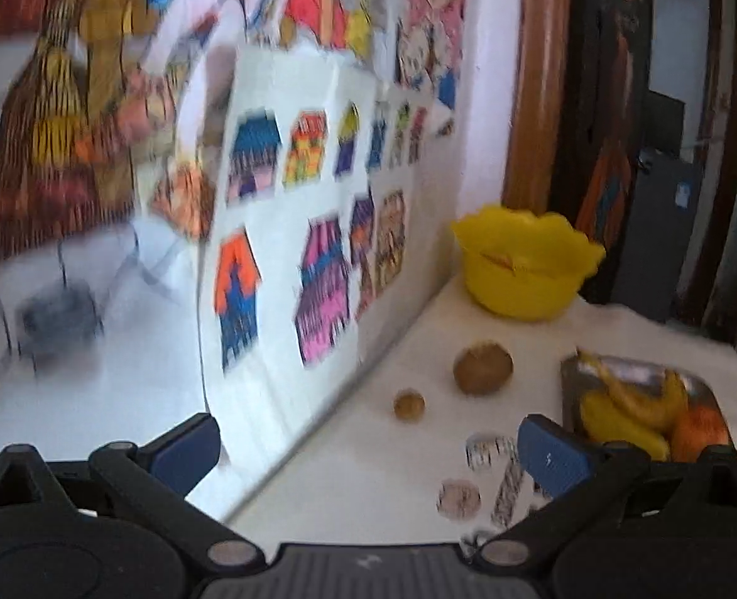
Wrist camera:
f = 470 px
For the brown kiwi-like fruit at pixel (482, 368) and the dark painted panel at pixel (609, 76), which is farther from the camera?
The dark painted panel.
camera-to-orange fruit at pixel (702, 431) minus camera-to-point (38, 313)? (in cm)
19.2 centimeters.
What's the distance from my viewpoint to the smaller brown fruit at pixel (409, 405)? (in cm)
41.6 centimeters.
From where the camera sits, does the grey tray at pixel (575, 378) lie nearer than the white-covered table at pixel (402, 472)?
No.
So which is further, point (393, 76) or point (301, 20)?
Point (393, 76).
